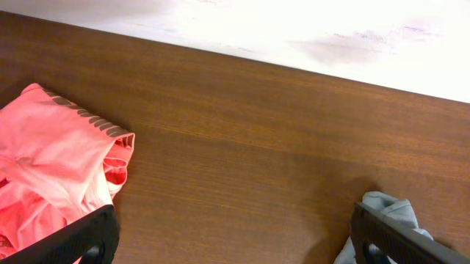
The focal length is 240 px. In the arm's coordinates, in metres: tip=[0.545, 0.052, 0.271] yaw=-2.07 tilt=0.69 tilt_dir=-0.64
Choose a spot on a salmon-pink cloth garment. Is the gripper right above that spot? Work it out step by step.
Salmon-pink cloth garment: at (66, 149)
Going straight down, the gripper lands at: (213, 193)
Gap right in the image ~ -0.189 m
Gap up in the image ~ 0.053 m
Image right, in the arm's axes = (cos(yaw), sin(yaw)) = (cos(-2.07), sin(-2.07)) = (-0.479, -0.878)
Image up, in the arm's axes = (-sin(yaw), cos(yaw)) = (0.878, -0.479)
Move = gap right * image right + gap up * image up = -0.189 * (-0.479, -0.878) + 0.053 * (0.878, -0.479) = (0.137, 0.141) m
Goal = tip + move = (0.545, 0.052) + (0.137, 0.141) = (0.682, 0.193) m
Length of the move = sqrt(0.137**2 + 0.141**2) = 0.197 m
Lined up (within 0.02 m)? 0.197 >= 0.02, so no
